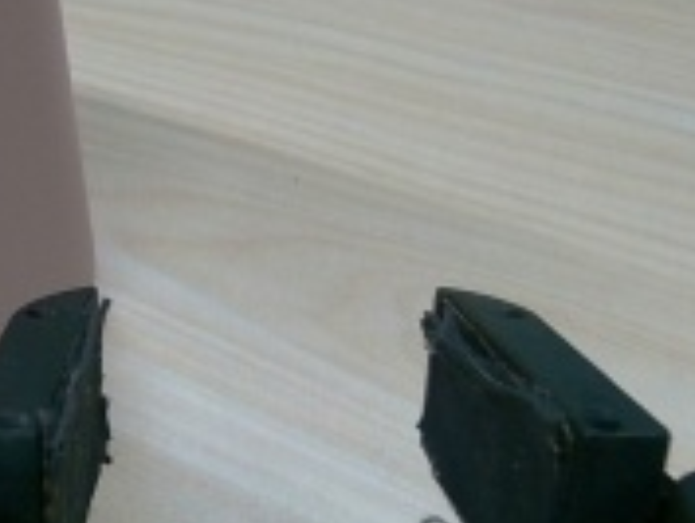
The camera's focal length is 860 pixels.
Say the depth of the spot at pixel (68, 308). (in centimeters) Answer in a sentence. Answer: From the lens, the spot at pixel (68, 308) is about 9.2 centimeters away.
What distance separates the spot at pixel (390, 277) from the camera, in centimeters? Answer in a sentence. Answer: From the lens, the spot at pixel (390, 277) is about 22.8 centimeters away.
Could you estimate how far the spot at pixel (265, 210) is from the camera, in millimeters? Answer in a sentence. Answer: The range from the camera to the spot at pixel (265, 210) is 241 millimeters.
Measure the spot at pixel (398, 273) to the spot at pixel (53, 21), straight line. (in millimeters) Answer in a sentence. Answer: The straight-line distance between the spot at pixel (398, 273) and the spot at pixel (53, 21) is 113 millimeters.
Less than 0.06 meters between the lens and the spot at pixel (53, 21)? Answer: no
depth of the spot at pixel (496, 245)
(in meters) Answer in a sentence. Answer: The z-distance from the camera to the spot at pixel (496, 245) is 0.239 meters.
